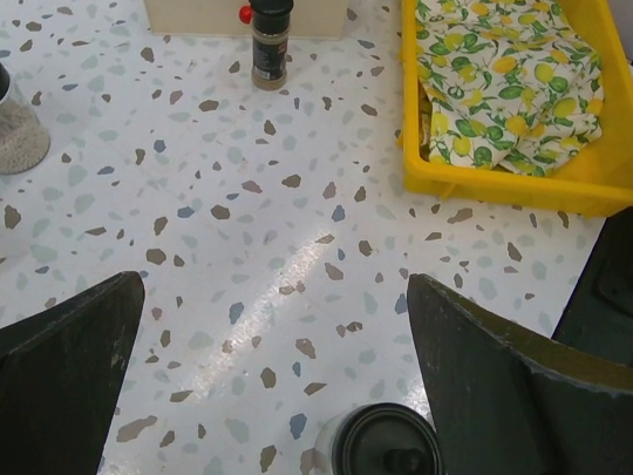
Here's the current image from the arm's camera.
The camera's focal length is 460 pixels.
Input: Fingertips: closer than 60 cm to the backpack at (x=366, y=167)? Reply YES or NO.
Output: I don't see a backpack.
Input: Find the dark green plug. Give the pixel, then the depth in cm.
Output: I can't find the dark green plug in this picture.
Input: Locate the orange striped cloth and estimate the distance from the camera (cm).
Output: I can't tell, because I don't see any orange striped cloth.
Input: Find the yellow bin. Give the pixel, then the depth in cm.
Output: (x=526, y=185), 40 cm
